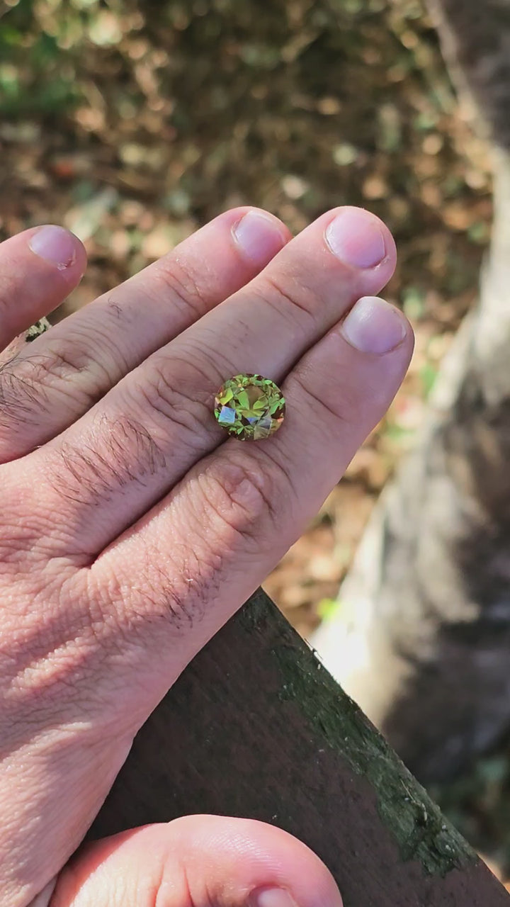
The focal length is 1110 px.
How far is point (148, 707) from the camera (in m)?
0.20
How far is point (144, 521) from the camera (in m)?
0.21
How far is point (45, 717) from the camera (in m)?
0.20
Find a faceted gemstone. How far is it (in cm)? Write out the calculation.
Pixel: (249, 407)
Endpoints: (215, 397), (284, 417)
Apparent size = sqrt((284 - 215)**2 + (417 - 397)**2) = 72 px
True size ~ 1.4 cm
Distance = focal length * true size / apparent size = 1110 * 1.4 / 72 = 21.6 cm
